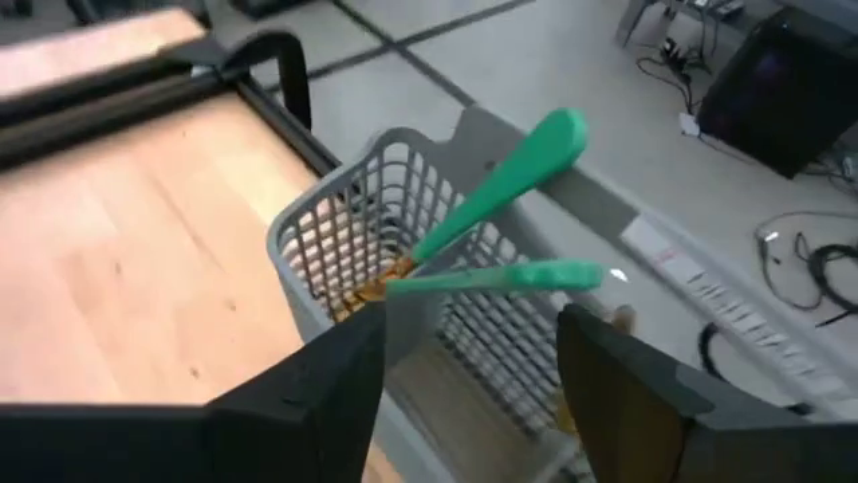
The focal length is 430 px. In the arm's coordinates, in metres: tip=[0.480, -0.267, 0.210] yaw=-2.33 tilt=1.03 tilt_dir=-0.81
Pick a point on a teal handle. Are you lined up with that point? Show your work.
Teal handle: pixel (546, 153)
Spot straight below the gripper: (424, 474)
Offset right in the picture ≈ 0.029 m
Offset up in the picture ≈ 0.065 m
Picture right, in the arm's axes = (cos(yaw), sin(yaw)) = (cos(-2.33), sin(-2.33)) = (-0.688, -0.725)
Picture up, in the arm's axes = (-sin(yaw), cos(yaw)) = (0.725, -0.688)
Move = offset right × picture right + offset up × picture up = 0.029 × (-0.688, -0.725) + 0.065 × (0.725, -0.688) = (0.027, -0.066) m
New position = tip + move = (0.480, -0.267) + (0.027, -0.066) = (0.507, -0.333) m
Distance to move = √(0.027² + (-0.066)²) = 0.071 m
Lined up (within 0.02 m)? 0.071 ≥ 0.02, so no
